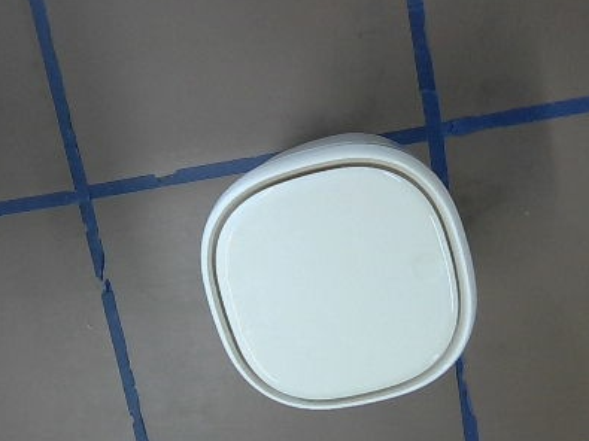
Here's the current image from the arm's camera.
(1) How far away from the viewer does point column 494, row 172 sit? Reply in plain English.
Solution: The distance from the camera to point column 494, row 172 is 452 mm.
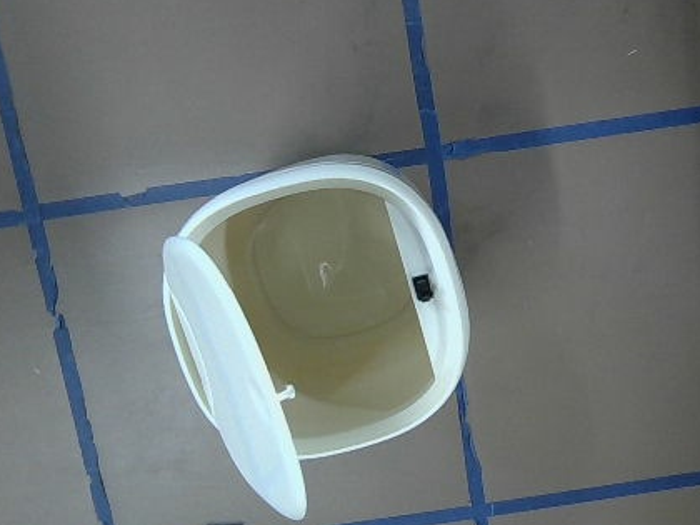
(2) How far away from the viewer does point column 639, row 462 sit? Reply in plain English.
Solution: The distance from the camera to point column 639, row 462 is 499 mm.
